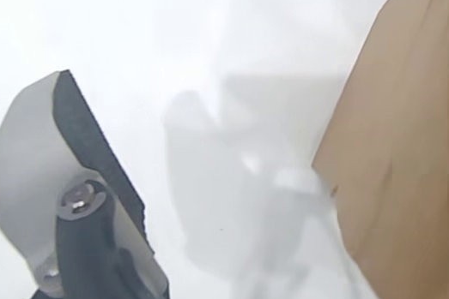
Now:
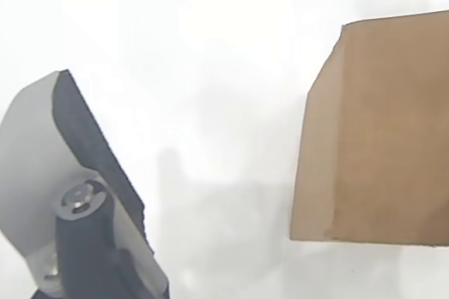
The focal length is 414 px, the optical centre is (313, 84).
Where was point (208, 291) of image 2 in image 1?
[235, 205]
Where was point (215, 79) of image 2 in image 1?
out of view
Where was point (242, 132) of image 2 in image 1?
[298, 43]
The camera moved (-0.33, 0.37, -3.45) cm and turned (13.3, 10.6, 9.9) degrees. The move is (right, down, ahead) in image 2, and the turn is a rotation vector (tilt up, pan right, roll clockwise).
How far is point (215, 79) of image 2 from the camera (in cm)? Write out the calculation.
Same point in image 1: out of view, so can't triangulate
Estimated depth ≈ 22.7 cm
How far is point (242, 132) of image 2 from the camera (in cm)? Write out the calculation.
Same point in image 1: (298, 43)
Lens distortion: small
With the camera's turn undone = (298, 43) rotated by (-13.3, -10.6, -9.9) degrees = (221, 150)
Disparity in x = 221 - 242 = -21 px
Pixels from centre = 221 - 313 = -92 px
Depth = (focal length * move right - pixels from centre * move ahead) / disparity = (414 * (-0.33) - (-92) * (-3.45)) / (-21) = (-136.62 - 317.4) / (-21) = -454.02 / (-21) = 21.6 cm
